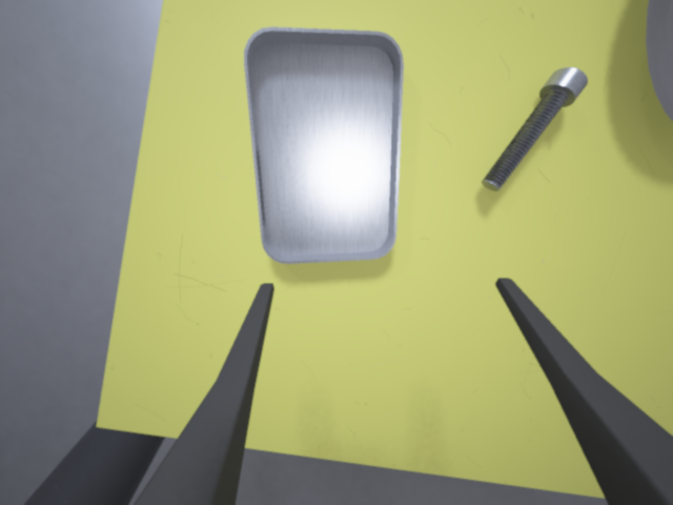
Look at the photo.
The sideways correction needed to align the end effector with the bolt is 0.132 metres right.
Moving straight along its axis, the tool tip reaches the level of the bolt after 0.136 metres.
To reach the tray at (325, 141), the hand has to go left.
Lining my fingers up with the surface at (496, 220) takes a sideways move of 0.123 metres right.
